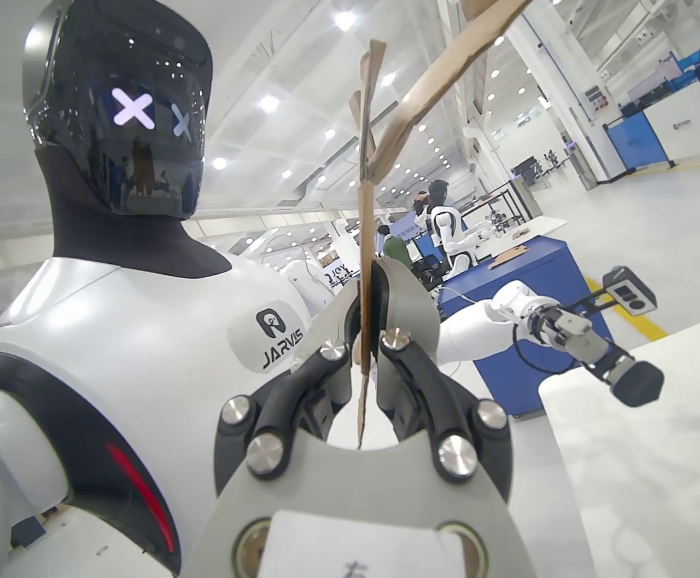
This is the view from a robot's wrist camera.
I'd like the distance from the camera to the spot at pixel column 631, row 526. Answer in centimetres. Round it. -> Roughly 32 cm
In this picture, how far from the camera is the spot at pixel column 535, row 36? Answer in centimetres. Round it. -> Roughly 447 cm
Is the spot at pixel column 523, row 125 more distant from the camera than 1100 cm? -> No
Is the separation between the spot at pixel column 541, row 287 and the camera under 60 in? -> Yes
